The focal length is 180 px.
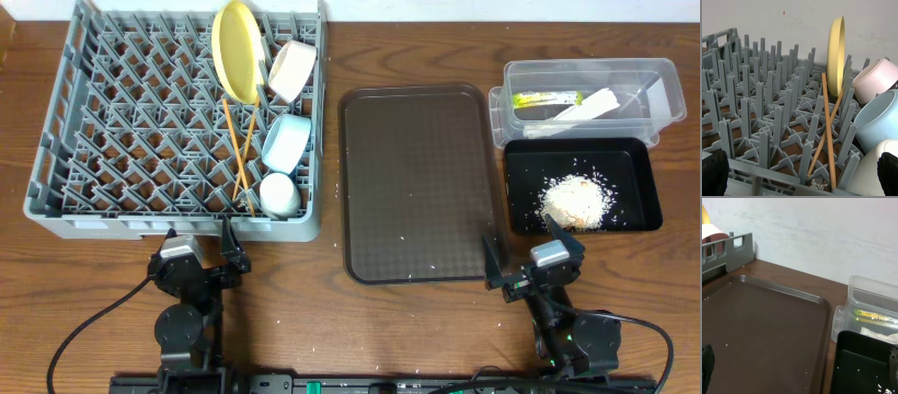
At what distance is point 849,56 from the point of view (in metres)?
0.514

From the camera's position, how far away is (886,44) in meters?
0.532

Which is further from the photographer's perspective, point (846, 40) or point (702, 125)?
point (846, 40)

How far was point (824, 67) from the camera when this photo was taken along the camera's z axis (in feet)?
1.898

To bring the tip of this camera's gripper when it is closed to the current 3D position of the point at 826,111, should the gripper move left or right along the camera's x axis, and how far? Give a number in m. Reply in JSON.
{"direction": "right", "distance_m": 0.042}

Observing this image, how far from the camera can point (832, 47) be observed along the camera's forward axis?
0.329 m

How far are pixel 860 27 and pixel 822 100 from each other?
0.347 metres

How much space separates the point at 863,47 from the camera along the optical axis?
549 millimetres

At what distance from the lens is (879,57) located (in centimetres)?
55.5

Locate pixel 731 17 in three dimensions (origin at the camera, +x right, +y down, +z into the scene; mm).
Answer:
(-227, -267, 591)

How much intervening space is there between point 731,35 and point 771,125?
14.95 inches

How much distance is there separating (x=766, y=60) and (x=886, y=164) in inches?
19.13

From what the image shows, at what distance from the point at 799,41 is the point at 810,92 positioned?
0.226m

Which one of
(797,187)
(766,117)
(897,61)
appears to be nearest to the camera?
(797,187)

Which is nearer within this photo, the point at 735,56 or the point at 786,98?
the point at 786,98

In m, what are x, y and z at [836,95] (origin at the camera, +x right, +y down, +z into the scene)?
(0.081, -0.005, 0.388)

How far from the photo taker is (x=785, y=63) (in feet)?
1.616

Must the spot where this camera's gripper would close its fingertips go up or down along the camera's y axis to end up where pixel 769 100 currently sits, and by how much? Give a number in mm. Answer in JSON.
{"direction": "up", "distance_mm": 29}

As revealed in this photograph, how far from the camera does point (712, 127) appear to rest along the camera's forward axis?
0.304 metres

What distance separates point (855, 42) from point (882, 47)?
8.3 centimetres

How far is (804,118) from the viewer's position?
35.3cm

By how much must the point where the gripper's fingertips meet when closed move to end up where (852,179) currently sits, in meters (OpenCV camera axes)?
(0.063, 0.066, 0.119)

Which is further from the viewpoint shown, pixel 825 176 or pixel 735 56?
pixel 735 56

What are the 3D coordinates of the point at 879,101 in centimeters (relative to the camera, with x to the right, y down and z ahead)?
(12.7, 0.6, 27.9)

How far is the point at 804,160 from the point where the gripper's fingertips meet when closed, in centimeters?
12.4

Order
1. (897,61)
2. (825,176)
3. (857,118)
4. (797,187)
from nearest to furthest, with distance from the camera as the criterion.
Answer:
(797,187)
(825,176)
(857,118)
(897,61)

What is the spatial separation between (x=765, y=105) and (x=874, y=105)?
0.713 ft
